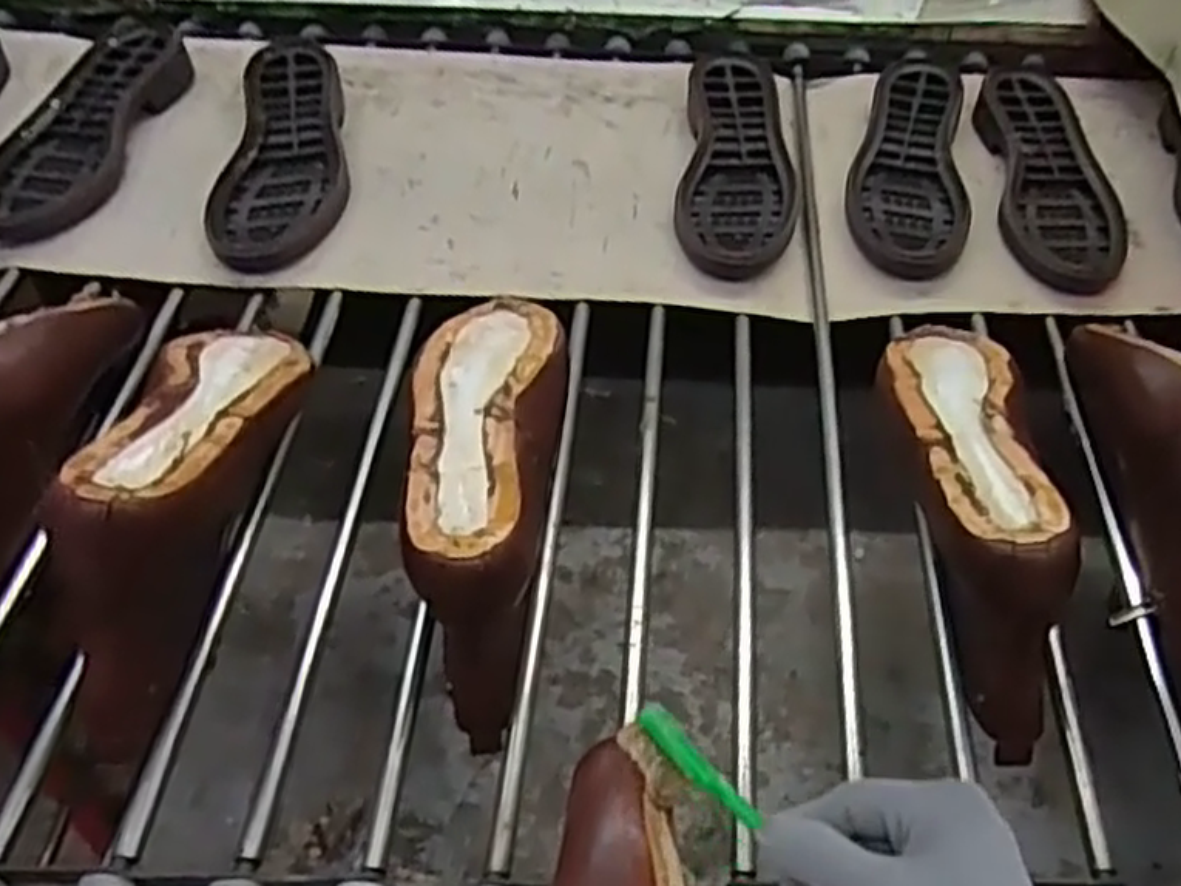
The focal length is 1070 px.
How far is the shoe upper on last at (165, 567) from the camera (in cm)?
58.4
